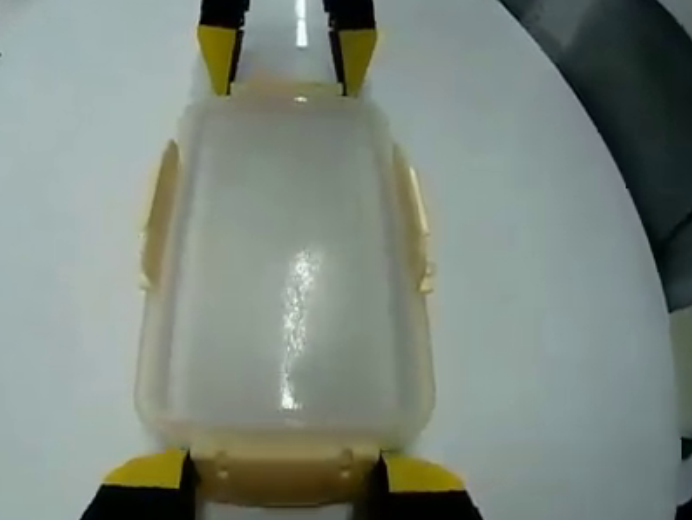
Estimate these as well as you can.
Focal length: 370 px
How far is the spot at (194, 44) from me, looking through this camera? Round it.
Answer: 22 cm.
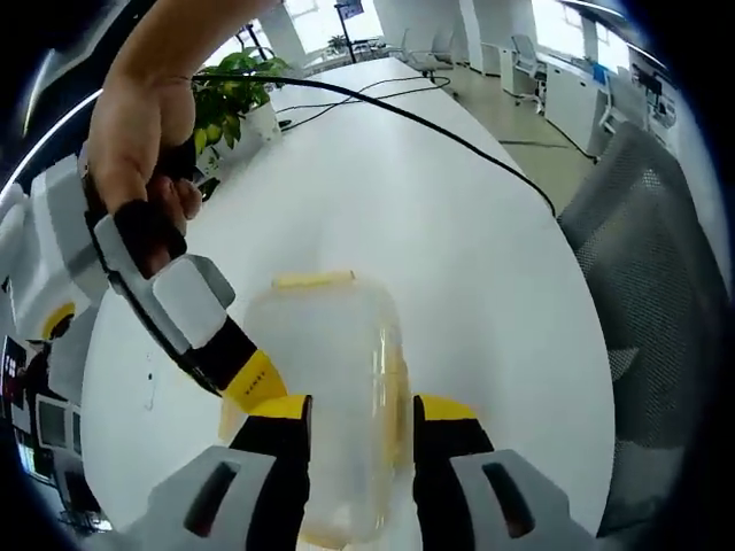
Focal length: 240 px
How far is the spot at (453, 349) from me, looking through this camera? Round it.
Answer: 19 cm.
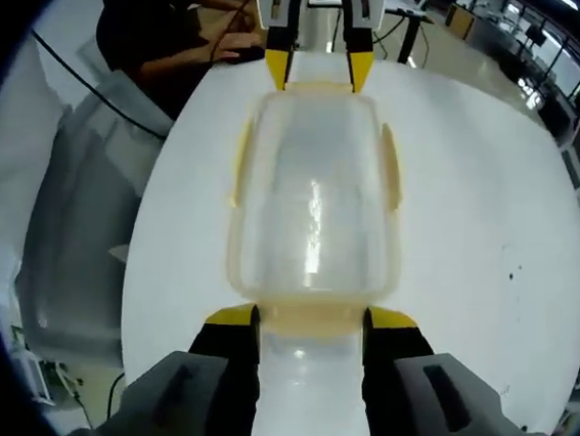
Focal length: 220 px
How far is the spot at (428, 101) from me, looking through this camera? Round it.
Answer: 32 cm.
